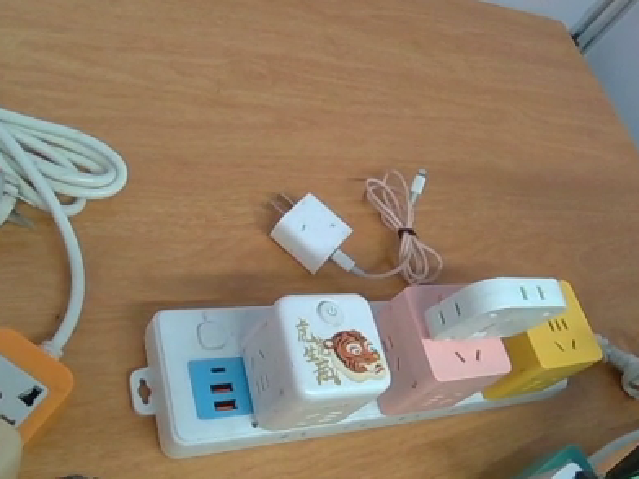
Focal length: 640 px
If I'm looking through this camera, how far away is pixel (445, 391)?
36 cm
Is pixel (189, 323) set back farther from the camera than pixel (411, 132)? (Y/N)
N
In this picture, how far from the camera is pixel (74, 261)?
37 cm
What distance is pixel (255, 312) from the camera at?
38 cm
From the camera's point of view, is pixel (326, 152) more than 41 cm away? (Y/N)
Y
How far away from the viewer does pixel (90, 287) sit?
38 cm
